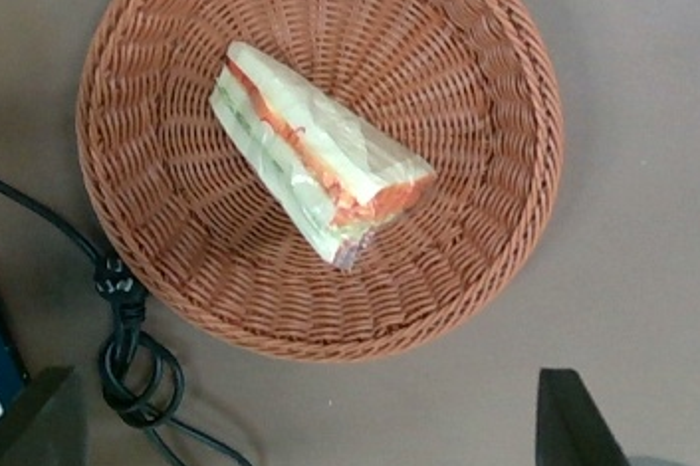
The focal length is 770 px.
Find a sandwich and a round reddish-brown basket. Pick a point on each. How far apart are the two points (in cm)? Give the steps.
Sandwich: pixel (316, 147), depth ≈ 41.5 cm
Round reddish-brown basket: pixel (161, 26), depth ≈ 47.2 cm
Difference across the image ≈ 12.4 cm
Depth difference = 47.2 − 41.5 = 5.7 cm
Total distance = √(difference across the image² + depth difference²) = √(12.4² + 5.7²) = 13.6 cm
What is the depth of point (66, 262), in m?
0.55
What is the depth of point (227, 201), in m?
0.52
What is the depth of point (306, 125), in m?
0.42
